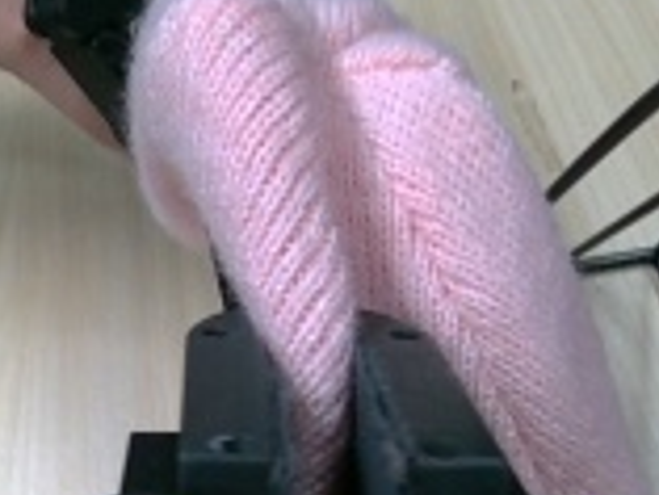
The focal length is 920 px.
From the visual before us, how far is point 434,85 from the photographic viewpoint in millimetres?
131

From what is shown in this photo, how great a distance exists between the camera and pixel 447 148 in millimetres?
114

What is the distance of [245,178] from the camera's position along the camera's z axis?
0.093 meters

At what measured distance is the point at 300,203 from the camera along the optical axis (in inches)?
3.68

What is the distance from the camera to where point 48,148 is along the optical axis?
1.247ft

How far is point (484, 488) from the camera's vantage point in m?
0.074

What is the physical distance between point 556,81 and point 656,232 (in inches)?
3.14

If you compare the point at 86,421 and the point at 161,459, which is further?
the point at 86,421

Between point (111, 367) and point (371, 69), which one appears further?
point (111, 367)

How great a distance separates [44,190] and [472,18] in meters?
0.195

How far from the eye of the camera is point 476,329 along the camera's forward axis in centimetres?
10.7

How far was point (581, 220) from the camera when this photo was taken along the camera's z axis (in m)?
0.334

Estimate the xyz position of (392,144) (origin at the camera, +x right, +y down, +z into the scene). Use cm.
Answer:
(0.7, -1.3, 11.6)

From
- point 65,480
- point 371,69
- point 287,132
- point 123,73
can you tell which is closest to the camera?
point 287,132

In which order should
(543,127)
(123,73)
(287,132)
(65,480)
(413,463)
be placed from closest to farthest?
1. (413,463)
2. (287,132)
3. (123,73)
4. (65,480)
5. (543,127)

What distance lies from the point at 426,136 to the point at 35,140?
304 millimetres

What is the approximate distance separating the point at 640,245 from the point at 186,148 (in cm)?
25.8

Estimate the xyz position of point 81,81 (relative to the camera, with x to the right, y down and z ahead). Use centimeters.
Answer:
(-7.0, -4.7, 25.4)

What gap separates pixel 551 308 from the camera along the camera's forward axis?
0.113 m

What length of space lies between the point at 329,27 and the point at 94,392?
0.209 m

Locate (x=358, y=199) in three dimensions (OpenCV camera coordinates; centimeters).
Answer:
(0.3, -0.5, 10.8)
